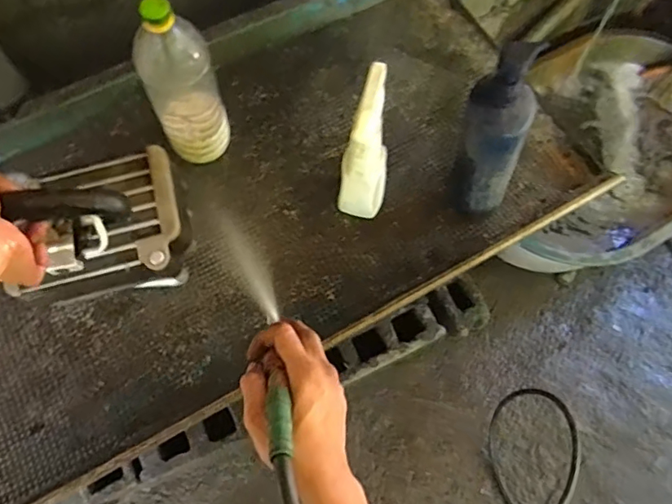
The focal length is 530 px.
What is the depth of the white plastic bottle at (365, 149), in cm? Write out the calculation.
Edges: (374, 61), (358, 218)
True size ≈ 20.2 cm
Apparent size = √((374 - 358)² + (218 - 61)²) = 158 px
Depth = focal length × true size / apparent size = 530 × 20.2 / 158 = 67.8 cm
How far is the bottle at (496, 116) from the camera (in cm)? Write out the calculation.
Edges: (512, 41), (485, 212)
True size ≈ 21.5 cm
Apparent size = √((512 - 485)² + (212 - 41)²) = 173 px
Depth = focal length × true size / apparent size = 530 × 21.5 / 173 = 65.9 cm
